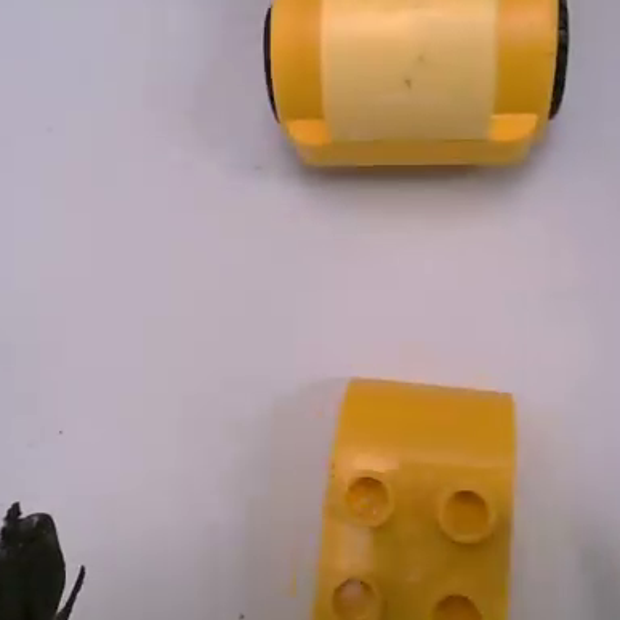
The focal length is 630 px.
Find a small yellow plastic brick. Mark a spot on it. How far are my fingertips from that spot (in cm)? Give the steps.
Where the fingertips would meet: at (339, 548), depth ≈ 9.5 cm
Small yellow plastic brick: at (410, 548), depth ≈ 10.2 cm
Forward = object depth − fingertip depth = 10.2 − 9.5 = 0.7 cm
Right of the fingertips ≈ 1.2 cm
Down from the fingertips ≈ 0.3 cm
Distance = √(forward² + right² + down²) = √(0.7² + 1.2² + 0.3²) = 1.4 cm
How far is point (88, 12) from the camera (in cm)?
17.2
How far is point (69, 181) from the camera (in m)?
0.158
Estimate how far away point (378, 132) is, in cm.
12.3
